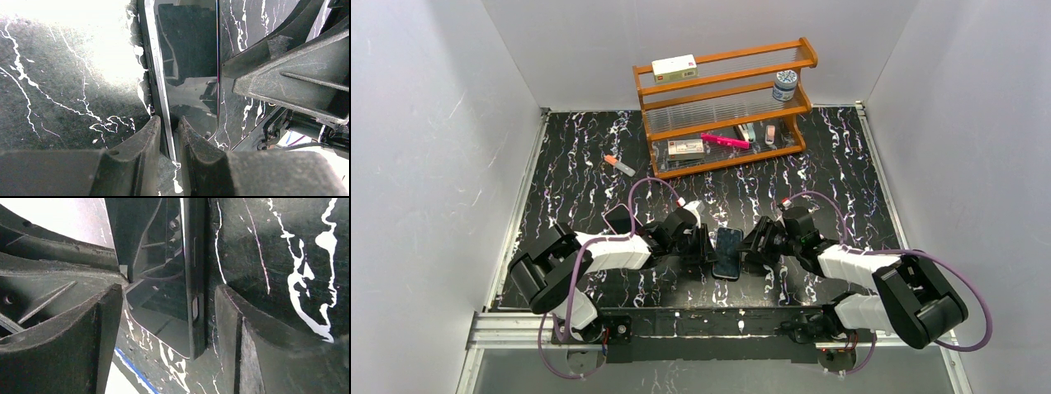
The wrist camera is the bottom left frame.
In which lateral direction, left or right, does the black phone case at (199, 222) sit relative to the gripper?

Right

